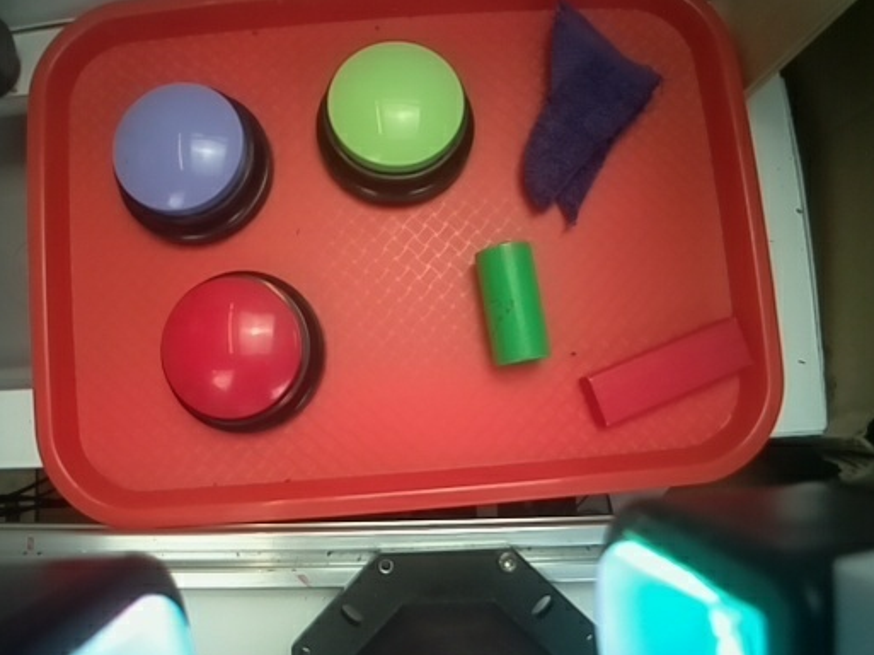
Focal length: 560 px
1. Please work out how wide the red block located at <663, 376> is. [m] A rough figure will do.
0.03 meters.
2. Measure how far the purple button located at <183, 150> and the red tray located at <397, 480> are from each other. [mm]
203 millimeters.
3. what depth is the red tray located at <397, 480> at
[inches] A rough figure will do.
12 inches.
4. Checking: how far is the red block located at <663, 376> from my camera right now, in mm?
303 millimeters.
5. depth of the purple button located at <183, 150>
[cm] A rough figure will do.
28 centimeters.
